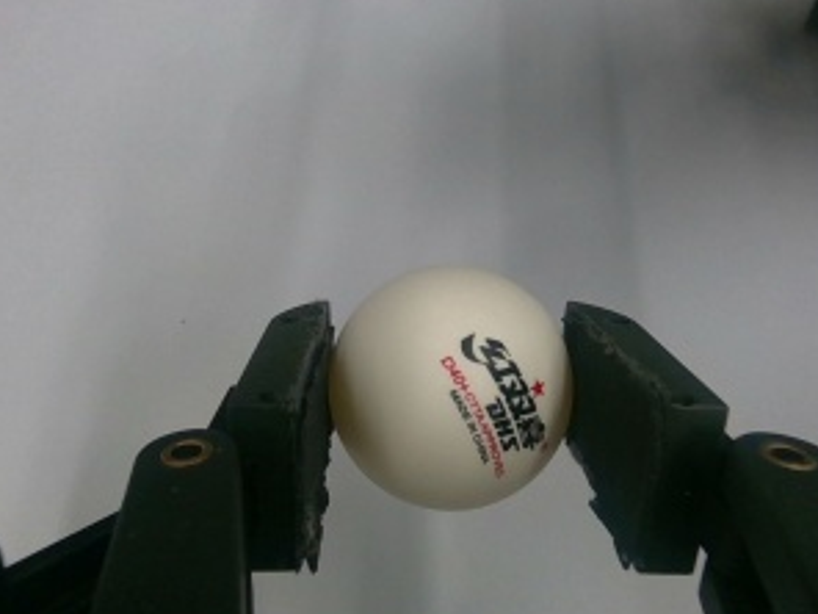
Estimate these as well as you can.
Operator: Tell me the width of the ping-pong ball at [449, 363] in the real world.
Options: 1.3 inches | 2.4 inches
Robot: 1.3 inches
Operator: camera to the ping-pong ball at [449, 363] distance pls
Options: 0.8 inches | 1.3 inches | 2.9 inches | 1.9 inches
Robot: 2.9 inches
